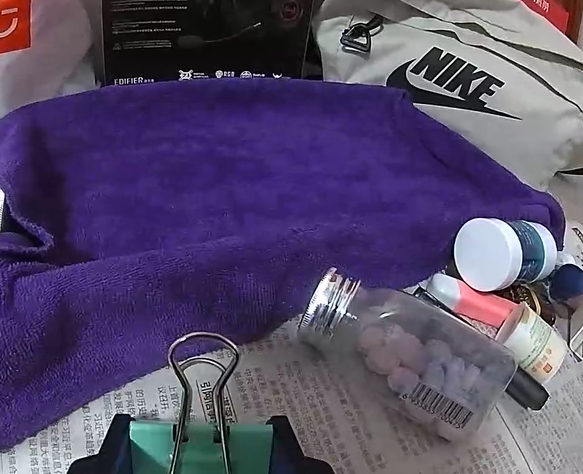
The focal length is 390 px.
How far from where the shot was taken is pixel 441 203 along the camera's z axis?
0.880 ft

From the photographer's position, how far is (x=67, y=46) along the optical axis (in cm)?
27.4

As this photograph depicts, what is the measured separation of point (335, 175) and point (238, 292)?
15.0cm

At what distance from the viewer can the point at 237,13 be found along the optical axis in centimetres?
34.5

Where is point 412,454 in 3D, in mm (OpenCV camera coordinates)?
(48, 74, 121)

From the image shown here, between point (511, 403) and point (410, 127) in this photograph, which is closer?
point (511, 403)

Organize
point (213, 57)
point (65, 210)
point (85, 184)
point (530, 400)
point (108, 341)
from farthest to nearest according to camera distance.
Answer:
1. point (213, 57)
2. point (85, 184)
3. point (65, 210)
4. point (530, 400)
5. point (108, 341)

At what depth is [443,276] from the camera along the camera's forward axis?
188 mm

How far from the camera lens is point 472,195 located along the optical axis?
293mm

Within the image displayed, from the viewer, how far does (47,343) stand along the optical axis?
0.319 feet

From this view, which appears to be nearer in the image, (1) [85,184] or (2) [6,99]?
(1) [85,184]

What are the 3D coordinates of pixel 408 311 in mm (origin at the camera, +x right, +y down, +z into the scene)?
(41, 24, 131)

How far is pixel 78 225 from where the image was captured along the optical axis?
173 mm

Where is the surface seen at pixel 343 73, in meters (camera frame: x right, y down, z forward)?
(0.066, -0.186, 0.415)

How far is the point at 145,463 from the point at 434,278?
6.14 inches

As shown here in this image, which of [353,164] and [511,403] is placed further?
[353,164]

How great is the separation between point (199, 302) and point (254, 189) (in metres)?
0.110

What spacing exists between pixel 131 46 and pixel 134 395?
33.5 centimetres

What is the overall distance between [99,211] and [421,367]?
0.546 feet

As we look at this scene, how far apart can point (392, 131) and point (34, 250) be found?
322 mm

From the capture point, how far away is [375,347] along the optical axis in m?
0.130

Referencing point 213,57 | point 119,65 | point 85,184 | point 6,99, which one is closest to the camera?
point 85,184

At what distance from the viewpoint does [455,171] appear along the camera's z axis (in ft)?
1.020
